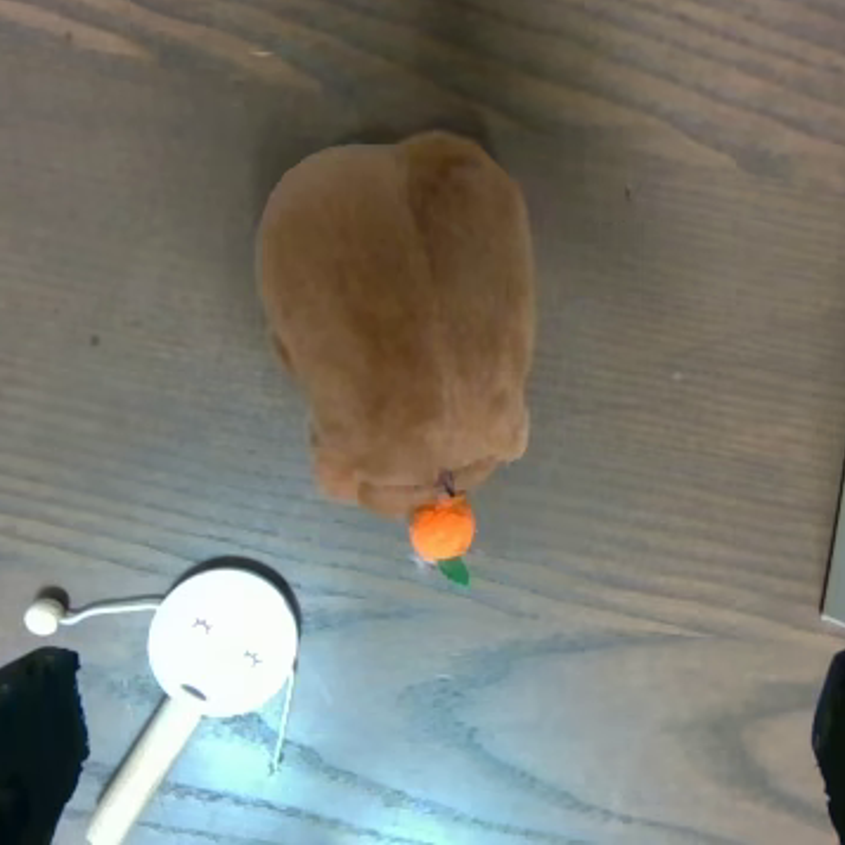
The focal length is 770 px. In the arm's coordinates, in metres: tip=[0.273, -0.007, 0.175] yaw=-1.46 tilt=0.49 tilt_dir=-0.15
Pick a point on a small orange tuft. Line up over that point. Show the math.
Small orange tuft: pixel (441, 524)
Where the gripper would land: (367, 521)
Gap right in the picture ≈ 0.020 m
Gap up in the picture ≈ 0.005 m
Picture right, in the arm's axes = (cos(yaw), sin(yaw)) = (cos(-1.46), sin(-1.46)) = (0.111, -0.994)
Picture up, in the arm's axes = (-sin(yaw), cos(yaw)) = (0.994, 0.111)
Move = gap right × picture right + gap up × picture up = 0.020 × (0.111, -0.994) + 0.005 × (0.994, 0.111) = (0.007, -0.019) m
Target = tip + move = (0.273, -0.007) + (0.007, -0.019) = (0.280, -0.026) m
Length of the move = √(0.007² + (-0.019)²) = 0.02025 m
Lined up to begin with (within 0.02 m)? 0.02025 ≥ 0.02, so no
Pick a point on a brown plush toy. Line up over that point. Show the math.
Brown plush toy: pixel (394, 226)
Where the gripper would land: (367, 521)
Gap right in the picture ≈ 0.001 m
Gap up in the picture ≈ 0.085 m
Picture right, in the arm's axes = (cos(yaw), sin(yaw)) = (cos(-1.46), sin(-1.46)) = (0.111, -0.994)
Picture up, in the arm's axes = (-sin(yaw), cos(yaw)) = (0.994, 0.111)
Move = gap right × picture right + gap up × picture up = 0.001 × (0.111, -0.994) + 0.085 × (0.994, 0.111) = (0.085, 0.008) m
Target = tip + move = (0.273, -0.007) + (0.085, 0.008) = (0.358, 0.001) m
Length of the move = √(0.085² + 0.008²) = 0.085 m
Lined up to begin with (within 0.02 m)? 0.085 ≥ 0.02, so no
